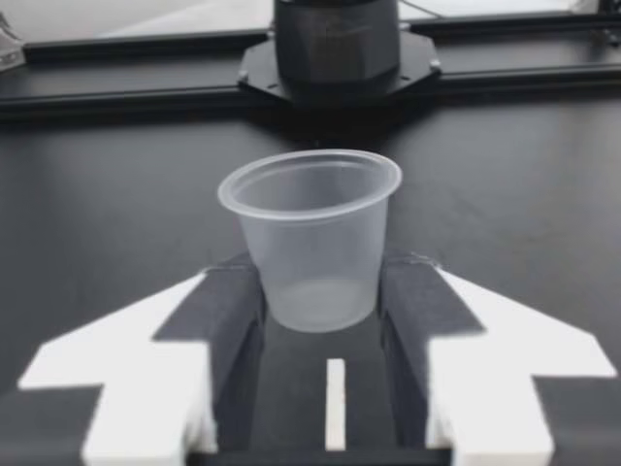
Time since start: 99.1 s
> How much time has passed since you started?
99.1 seconds have passed since I started.
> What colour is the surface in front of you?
The surface in front of me is black or very dark grey.
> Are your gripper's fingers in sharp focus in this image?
No, my gripper's fingers look blurry in this image.
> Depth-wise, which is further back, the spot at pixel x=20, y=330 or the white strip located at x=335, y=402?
The spot at pixel x=20, y=330
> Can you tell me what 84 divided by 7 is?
84 divided by 7 is 12.
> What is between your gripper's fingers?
A translucent plastic cup is between my gripper's fingers.
